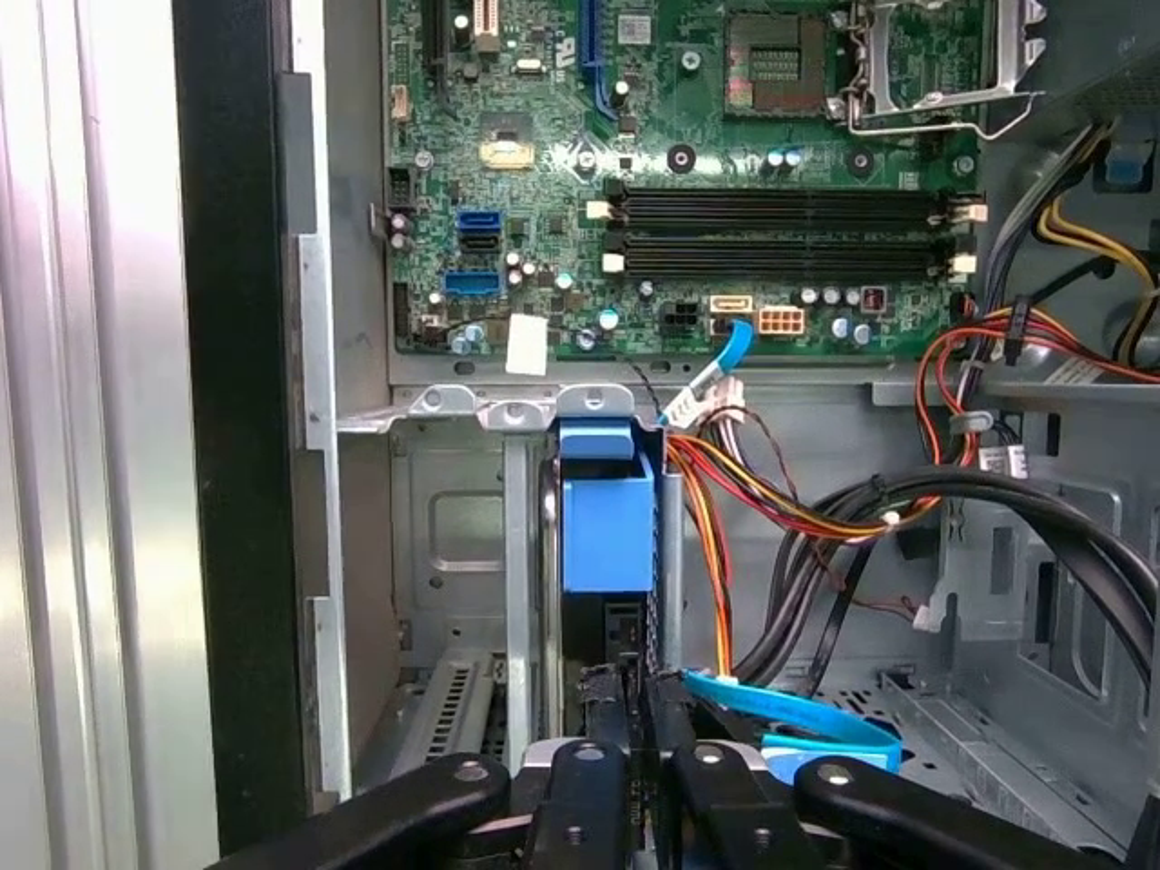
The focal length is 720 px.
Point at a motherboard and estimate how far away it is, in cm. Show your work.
Location: (635, 173)
Endpoints: (388, 179), (974, 179)
Apparent size = 974 - 388 = 586 px
True size ~ 24.3 cm
Depth = focal length * true size / apparent size = 720 * 24.3 / 586 = 29.9 cm
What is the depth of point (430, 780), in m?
0.103
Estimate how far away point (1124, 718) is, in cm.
22.4
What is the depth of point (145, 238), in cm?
30.8
